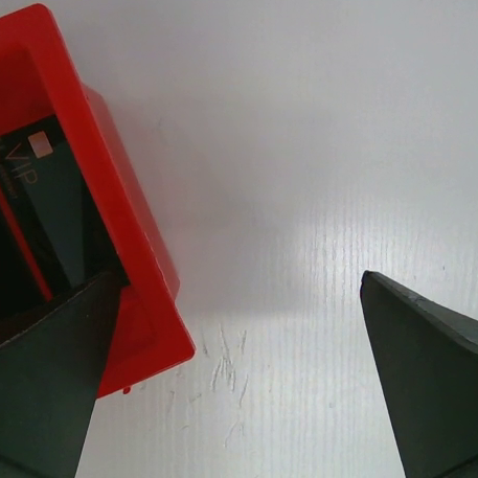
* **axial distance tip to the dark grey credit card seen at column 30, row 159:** 7.3 centimetres
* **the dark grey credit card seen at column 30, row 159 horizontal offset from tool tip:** 10.4 centimetres left
